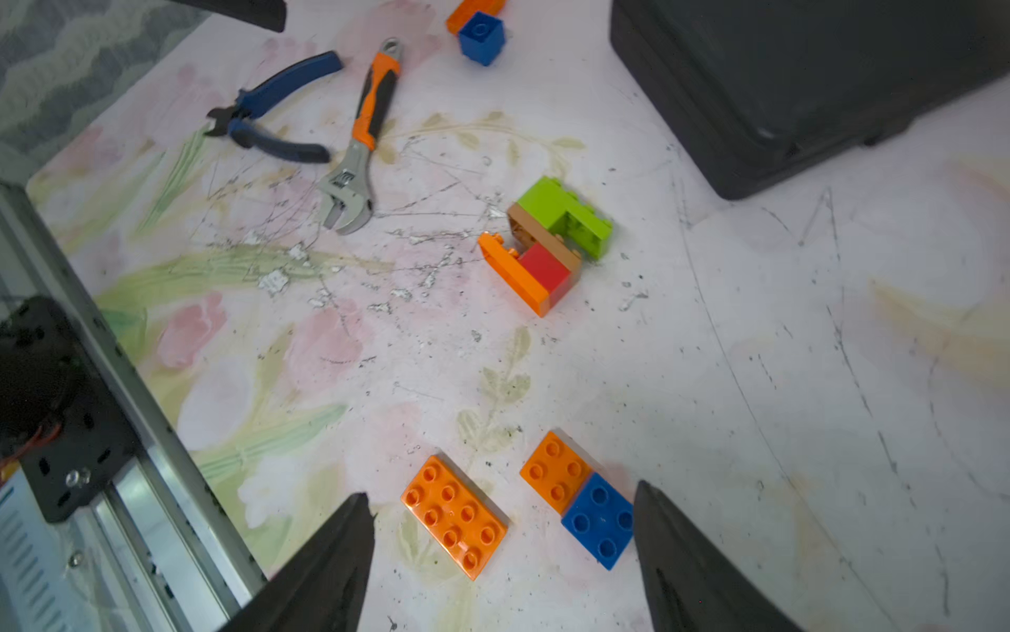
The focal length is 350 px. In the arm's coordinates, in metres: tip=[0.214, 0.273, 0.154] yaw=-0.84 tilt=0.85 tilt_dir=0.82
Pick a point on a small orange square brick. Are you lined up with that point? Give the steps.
Small orange square brick: pixel (551, 474)
Going straight down, the gripper lands at: (523, 484)
Error right in the image ≈ 0.018 m
Error up in the image ≈ 0.005 m
Image right, in the arm's axes = (cos(yaw), sin(yaw)) = (cos(-0.84), sin(-0.84)) = (0.667, -0.745)
Image up, in the arm's axes = (-sin(yaw), cos(yaw)) = (0.745, 0.667)
Move = error right × image right + error up × image up = 0.018 × (0.667, -0.745) + 0.005 × (0.745, 0.667) = (0.016, -0.010) m
Goal = tip + move = (0.214, 0.273) + (0.016, -0.010) = (0.230, 0.263) m
Length of the move = √(0.016² + (-0.010)²) = 0.019 m
Lined up (within 0.02 m)? 0.019 < 0.02, so yes
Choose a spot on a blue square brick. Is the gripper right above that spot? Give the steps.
Blue square brick: pixel (598, 520)
Going straight down, the gripper lands at: (523, 484)
Error right in the image ≈ 0.040 m
Error up in the image ≈ -0.015 m
Image right, in the arm's axes = (cos(yaw), sin(yaw)) = (cos(-0.84), sin(-0.84)) = (0.667, -0.745)
Image up, in the arm's axes = (-sin(yaw), cos(yaw)) = (0.745, 0.667)
Move = error right × image right + error up × image up = 0.040 × (0.667, -0.745) + (-0.015) × (0.745, 0.667) = (0.016, -0.040) m
Goal = tip + move = (0.214, 0.273) + (0.016, -0.040) = (0.230, 0.233) m
Length of the move = √(0.016² + (-0.040)²) = 0.043 m
Lined up (within 0.02 m)? 0.043 ≥ 0.02, so no
